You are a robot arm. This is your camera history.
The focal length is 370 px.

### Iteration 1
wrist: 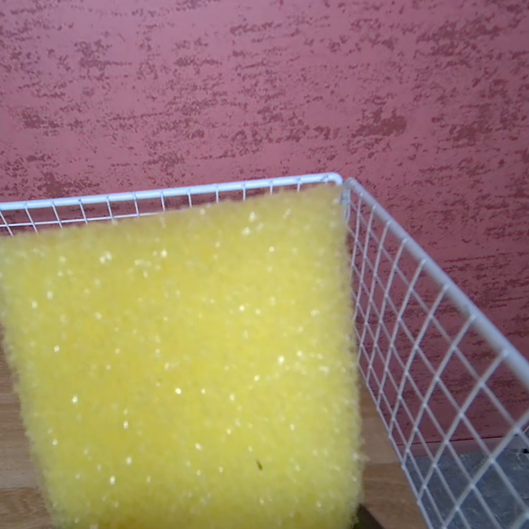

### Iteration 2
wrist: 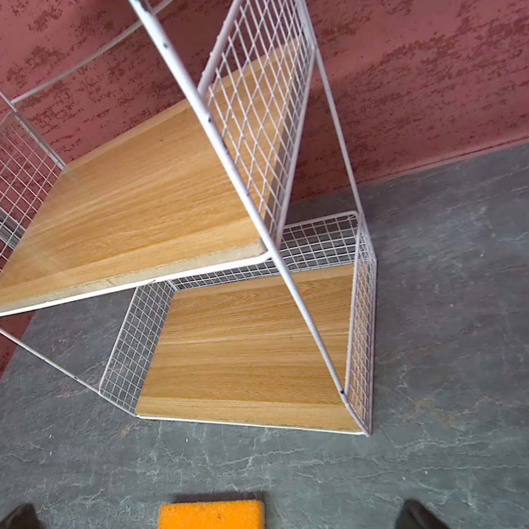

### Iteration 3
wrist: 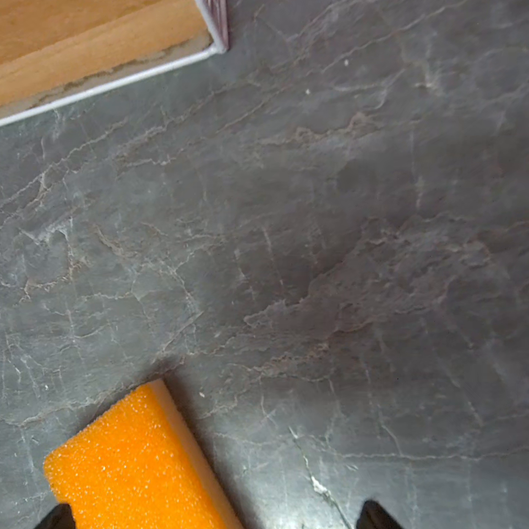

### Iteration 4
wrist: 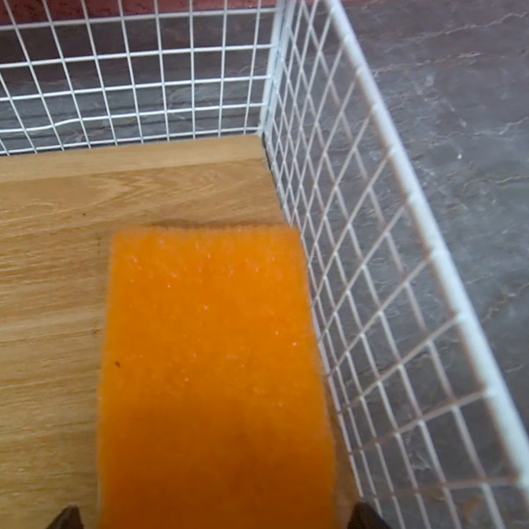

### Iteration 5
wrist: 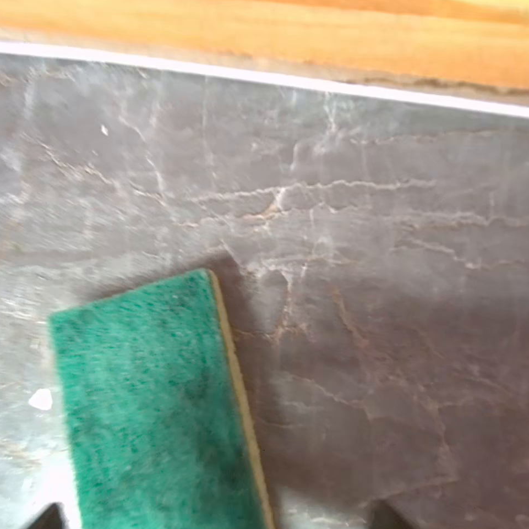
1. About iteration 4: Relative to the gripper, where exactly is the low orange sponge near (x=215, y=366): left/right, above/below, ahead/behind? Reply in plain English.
The arm brings its fingertips to the low orange sponge near (x=215, y=366) by translating the gripper 0.003 metres right, 0.022 metres up and 0.035 metres forward.
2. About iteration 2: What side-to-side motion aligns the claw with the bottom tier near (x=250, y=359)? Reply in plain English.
The arm's lateral step to align the jaws with the bottom tier near (x=250, y=359) is 0.051 metres right.
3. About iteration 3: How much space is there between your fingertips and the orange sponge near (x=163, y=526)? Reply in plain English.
Distance from the fingertips to the orange sponge near (x=163, y=526): 0.073 metres.
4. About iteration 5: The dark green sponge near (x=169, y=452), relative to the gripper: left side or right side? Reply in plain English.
The side of the gripper that the dark green sponge near (x=169, y=452) is on is the left.
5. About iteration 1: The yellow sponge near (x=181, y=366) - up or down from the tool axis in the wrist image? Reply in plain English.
In the wrist camera image, pointing straight at the yellow sponge near (x=181, y=366) requires the gripper to move up.
